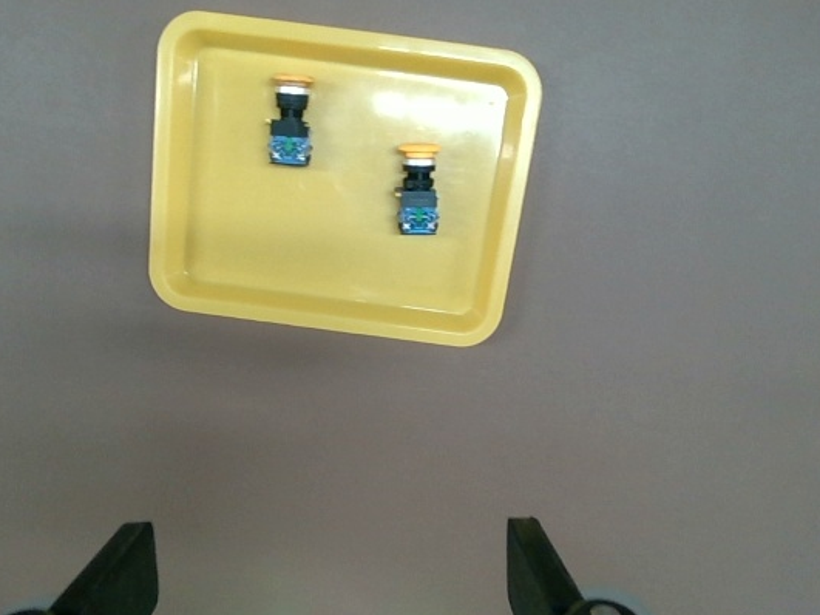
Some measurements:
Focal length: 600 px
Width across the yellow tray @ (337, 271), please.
33.3 centimeters
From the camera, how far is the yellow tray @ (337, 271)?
57.9 centimeters
